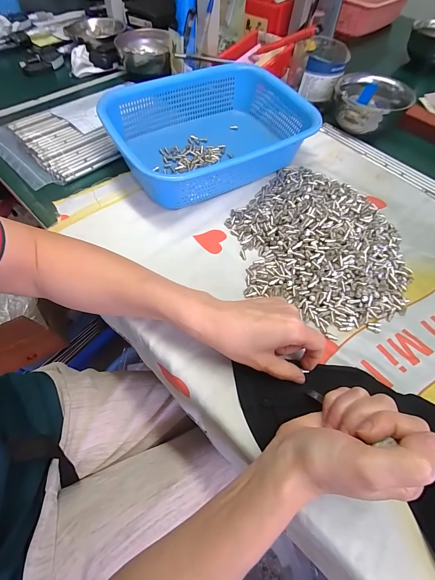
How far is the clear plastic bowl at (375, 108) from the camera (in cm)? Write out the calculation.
Edges: (333, 98), (416, 98)
Actual span ≈ 14.7 cm
Apparent span = 416 - 333 = 83 px
Focal length ≈ 280 px
Distance from the camera = focal length × actual span / apparent span = 280 × 14.7 / 83 = 49.6 cm
